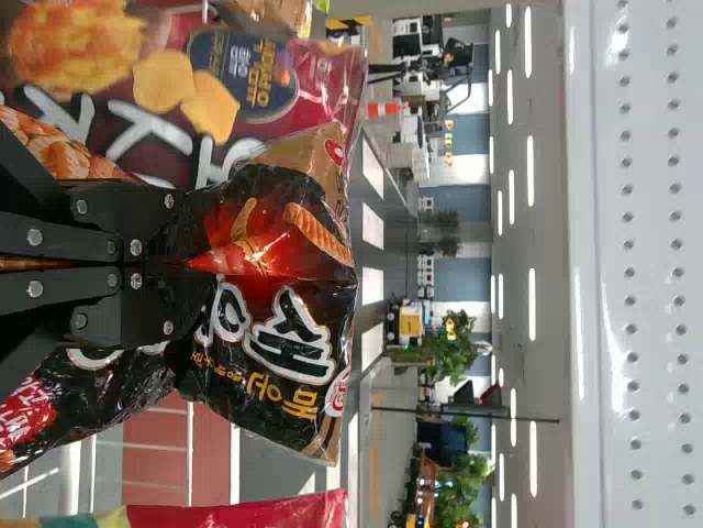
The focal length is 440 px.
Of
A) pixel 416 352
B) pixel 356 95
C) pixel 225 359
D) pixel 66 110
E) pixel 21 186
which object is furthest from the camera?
pixel 416 352

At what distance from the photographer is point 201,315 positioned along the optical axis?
0.18 m

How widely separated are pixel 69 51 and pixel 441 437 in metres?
7.89

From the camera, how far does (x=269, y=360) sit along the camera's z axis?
7.24 inches

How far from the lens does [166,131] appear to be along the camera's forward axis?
9.52 inches

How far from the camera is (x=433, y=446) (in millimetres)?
7357

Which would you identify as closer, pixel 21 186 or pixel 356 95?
pixel 21 186

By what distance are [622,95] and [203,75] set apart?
246 mm

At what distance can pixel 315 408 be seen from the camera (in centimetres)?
19.1

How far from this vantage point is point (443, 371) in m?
7.21

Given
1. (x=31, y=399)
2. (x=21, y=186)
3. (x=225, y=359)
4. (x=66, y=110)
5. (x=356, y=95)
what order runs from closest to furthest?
(x=21, y=186) → (x=31, y=399) → (x=225, y=359) → (x=66, y=110) → (x=356, y=95)

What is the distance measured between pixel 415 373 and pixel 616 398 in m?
7.42

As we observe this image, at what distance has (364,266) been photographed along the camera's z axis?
5.80m

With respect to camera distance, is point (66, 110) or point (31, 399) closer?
point (31, 399)

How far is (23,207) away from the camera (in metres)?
0.11

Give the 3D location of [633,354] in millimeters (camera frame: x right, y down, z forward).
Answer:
(156, 53, 242)

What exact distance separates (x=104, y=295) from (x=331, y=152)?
0.369ft

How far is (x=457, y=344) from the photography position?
23.742ft

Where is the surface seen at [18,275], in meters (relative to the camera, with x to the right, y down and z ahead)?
(-0.075, 0.003, 0.095)

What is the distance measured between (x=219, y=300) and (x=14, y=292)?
0.09 m

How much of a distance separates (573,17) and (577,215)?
120mm

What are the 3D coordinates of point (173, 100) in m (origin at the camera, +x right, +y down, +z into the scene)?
(-0.104, -0.091, 0.244)

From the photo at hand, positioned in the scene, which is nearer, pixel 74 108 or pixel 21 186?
pixel 21 186
